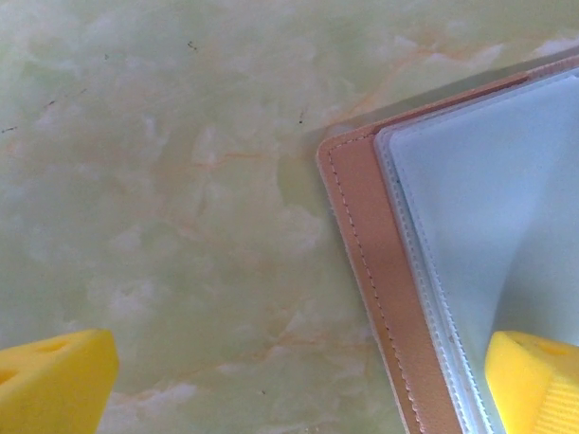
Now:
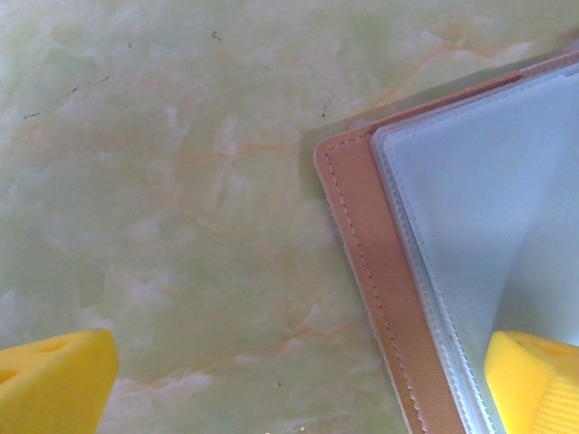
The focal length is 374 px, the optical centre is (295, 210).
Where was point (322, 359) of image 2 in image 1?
[306, 366]
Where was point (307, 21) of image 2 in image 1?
[282, 28]
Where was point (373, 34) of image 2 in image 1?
[348, 40]
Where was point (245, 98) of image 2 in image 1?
[223, 106]
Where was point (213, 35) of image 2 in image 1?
[189, 45]
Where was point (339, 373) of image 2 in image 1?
[323, 380]
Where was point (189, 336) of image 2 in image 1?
[173, 347]
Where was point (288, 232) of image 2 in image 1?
[268, 240]
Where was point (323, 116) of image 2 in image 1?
[300, 123]
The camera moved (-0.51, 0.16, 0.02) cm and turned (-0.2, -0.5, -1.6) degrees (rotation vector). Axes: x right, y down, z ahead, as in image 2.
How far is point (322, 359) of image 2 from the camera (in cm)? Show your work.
In image 1: (306, 366)
Lens distortion: small
Without the rotation = (306, 366) rotated by (0.2, 0.5, 1.6) degrees = (305, 365)
Shift in x = 305 - 322 = -17 px
Pixels from centre = 305 - 295 = 10 px
Depth = (focal length * move right - pixels from centre * move ahead) / shift = (374 * (-0.51) - 10 * 0.02) / (-17) = (-190.74 - 0.2) / (-17) = -190.94 / (-17) = 11.2 cm
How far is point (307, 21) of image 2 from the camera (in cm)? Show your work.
In image 1: (282, 28)
Lens distortion: small
Without the rotation = (282, 28) rotated by (0.2, 0.5, 1.6) degrees = (290, 26)
Shift in x = 290 - 307 = -17 px
Pixels from centre = 290 - 295 = -5 px
Depth = (focal length * move right - pixels from centre * move ahead) / shift = (374 * (-0.51) - (-5) * 0.02) / (-17) = (-190.74 - (-0.1)) / (-17) = -190.64 / (-17) = 11.2 cm
